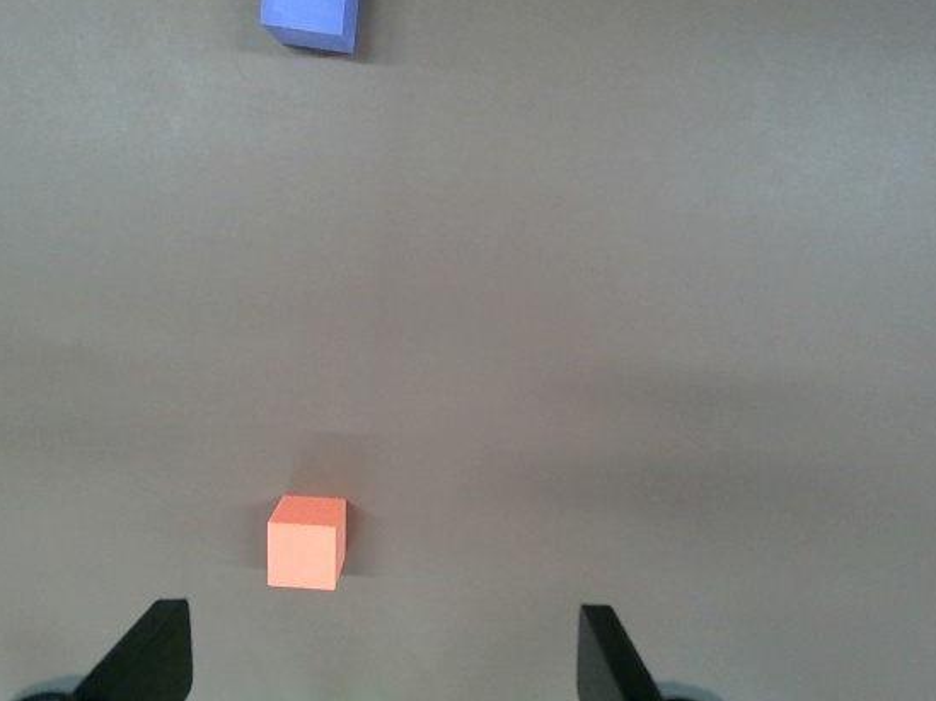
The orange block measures seven centimetres across.
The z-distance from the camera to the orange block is fifty-eight centimetres.
